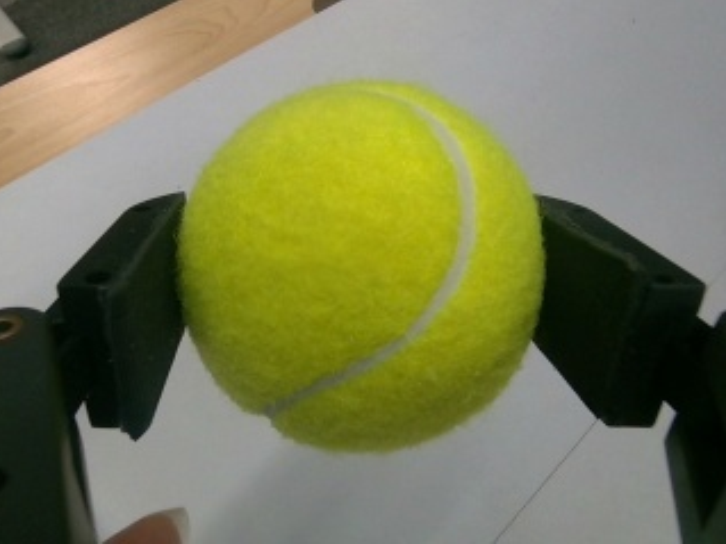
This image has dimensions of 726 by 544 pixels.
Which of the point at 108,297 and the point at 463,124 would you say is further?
the point at 463,124

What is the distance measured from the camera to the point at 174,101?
0.300 metres

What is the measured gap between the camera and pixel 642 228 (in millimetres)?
294

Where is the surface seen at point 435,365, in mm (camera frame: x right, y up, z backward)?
(11, -15, -80)

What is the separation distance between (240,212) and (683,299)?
7.1 cm

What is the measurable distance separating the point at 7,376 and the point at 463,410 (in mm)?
70

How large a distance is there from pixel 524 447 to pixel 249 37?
33.2 centimetres

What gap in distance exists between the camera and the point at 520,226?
8.9 cm

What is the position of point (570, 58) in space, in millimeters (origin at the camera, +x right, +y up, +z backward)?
(144, 150, -357)

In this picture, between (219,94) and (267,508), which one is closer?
(267,508)

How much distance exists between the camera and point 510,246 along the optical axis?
87 millimetres

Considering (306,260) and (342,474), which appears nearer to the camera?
(306,260)

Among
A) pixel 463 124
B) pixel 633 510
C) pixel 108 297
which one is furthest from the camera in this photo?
pixel 633 510

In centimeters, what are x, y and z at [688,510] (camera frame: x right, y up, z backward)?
(4.6, -3.4, -7.4)

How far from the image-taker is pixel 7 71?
1.160 metres

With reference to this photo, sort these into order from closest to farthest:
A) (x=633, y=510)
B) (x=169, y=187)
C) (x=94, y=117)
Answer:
(x=633, y=510), (x=169, y=187), (x=94, y=117)

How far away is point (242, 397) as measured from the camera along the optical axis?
0.090 metres

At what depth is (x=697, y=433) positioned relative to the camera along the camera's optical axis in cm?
7.5

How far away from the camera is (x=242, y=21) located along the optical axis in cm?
37.2

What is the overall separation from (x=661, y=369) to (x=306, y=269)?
2.35 inches

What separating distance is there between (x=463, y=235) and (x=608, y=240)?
0.093ft

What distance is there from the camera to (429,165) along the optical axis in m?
0.082

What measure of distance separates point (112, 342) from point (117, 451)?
0.162m
